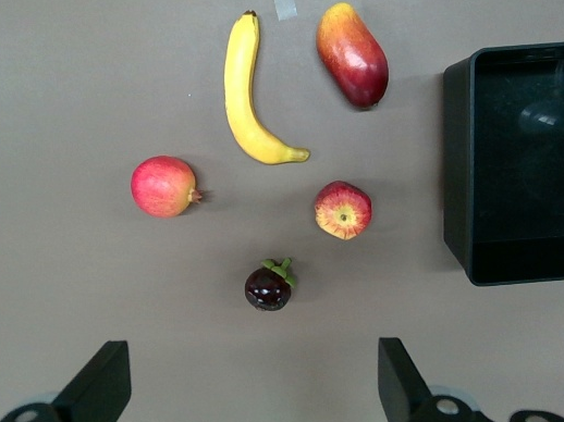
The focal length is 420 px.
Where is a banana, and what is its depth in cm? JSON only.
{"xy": [254, 138], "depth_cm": 53.1}
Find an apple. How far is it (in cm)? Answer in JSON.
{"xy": [341, 206], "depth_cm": 50.5}
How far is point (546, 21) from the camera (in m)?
0.500
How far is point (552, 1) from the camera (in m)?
0.494
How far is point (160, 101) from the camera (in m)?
0.549
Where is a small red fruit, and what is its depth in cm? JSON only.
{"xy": [162, 184], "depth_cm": 51.2}
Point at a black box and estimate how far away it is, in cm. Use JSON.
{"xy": [535, 136], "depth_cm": 53.0}
